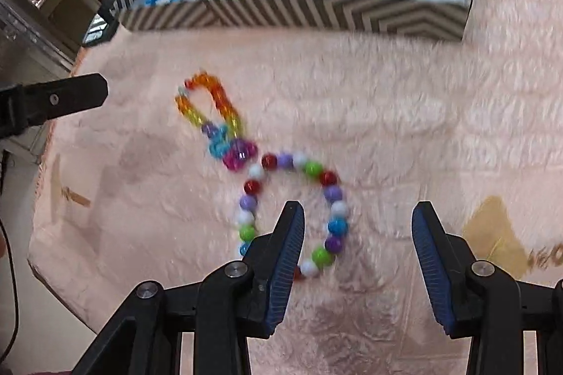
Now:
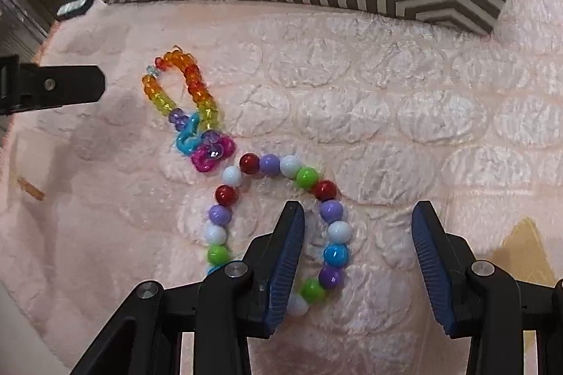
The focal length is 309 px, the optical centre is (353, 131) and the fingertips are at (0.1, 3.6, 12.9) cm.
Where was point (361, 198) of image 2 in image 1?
[356, 183]
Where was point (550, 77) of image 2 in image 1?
[516, 74]
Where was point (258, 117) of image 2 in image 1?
[273, 124]
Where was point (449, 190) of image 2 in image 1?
[426, 174]
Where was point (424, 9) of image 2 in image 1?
[402, 25]
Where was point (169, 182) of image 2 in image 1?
[205, 180]
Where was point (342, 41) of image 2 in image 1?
[338, 57]
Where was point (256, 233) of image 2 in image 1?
[274, 217]
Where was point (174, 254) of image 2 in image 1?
[212, 237]
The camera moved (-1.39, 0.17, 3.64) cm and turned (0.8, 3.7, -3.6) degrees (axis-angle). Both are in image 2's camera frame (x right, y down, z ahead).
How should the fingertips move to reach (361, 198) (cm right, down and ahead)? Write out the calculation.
In image 1: (356, 183)
Lens distortion: small
With the camera's turn undone = (356, 183) rotated by (-0.8, -3.7, 3.6) degrees = (333, 187)
Shift in x = 333 - 361 = -28 px
Pixels from centre = 333 - 353 = -20 px
Depth = (focal length × move right - pixels from centre × move ahead) / shift = (309 × (-1.39) - (-20) × 3.64) / (-28) = (-429.51 - (-72.8)) / (-28) = -356.71 / (-28) = 12.7 cm
Right of the camera = (x - centre x) × depth / focal length = (361 - 353) × 12.7 / 309 = 0.3 cm
Down from the camera = (y - centre y) × depth / focal length = (198 - 131) × 12.7 / 309 = 2.8 cm
Offset = (right, down, depth) - fingertips = (0.3, 2.8, 12.7) - (0.1, 3.6, 12.9) = (0.2, -0.8, -0.2) cm
Between the fingers? yes
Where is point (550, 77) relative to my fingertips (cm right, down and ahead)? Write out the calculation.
In image 1: (516, 74)
Lens distortion: too large to triangulate
Depth by eye ≈ 14.0 cm
Right of the camera ≈ 10.6 cm
Down from the camera ≈ -2.9 cm
Offset = (right, down, depth) - fingertips = (10.6, -2.9, 14.0) - (0.1, 3.6, 12.9) = (10.5, -6.5, 1.1) cm
Between the fingers? no
